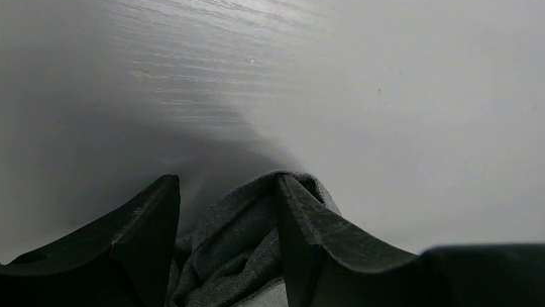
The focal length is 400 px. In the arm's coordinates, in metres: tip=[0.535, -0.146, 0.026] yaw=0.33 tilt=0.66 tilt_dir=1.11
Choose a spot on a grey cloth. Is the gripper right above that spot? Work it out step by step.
Grey cloth: at (225, 300)
Spot straight below the gripper: (215, 169)
Error right in the picture ≈ -0.013 m, after correcting for the viewing angle (in raw pixels, the point is right of the landing spot)
Error up in the picture ≈ -0.034 m
Picture right, in the arm's axes = (cos(yaw), sin(yaw)) = (cos(0.33), sin(0.33)) = (0.946, 0.324)
Picture up, in the arm's axes = (-sin(yaw), cos(yaw)) = (-0.324, 0.946)
Move = error right * picture right + error up * picture up = -0.013 * (0.946, 0.324) + (-0.034) * (-0.324, 0.946) = (-0.001, -0.036) m
Goal = tip + move = (0.535, -0.146) + (-0.001, -0.036) = (0.534, -0.182) m
Length of the move = sqrt((-0.001)^2 + (-0.036)^2) = 0.036 m
Lined up (within 0.02 m)? 0.036 >= 0.02, so no
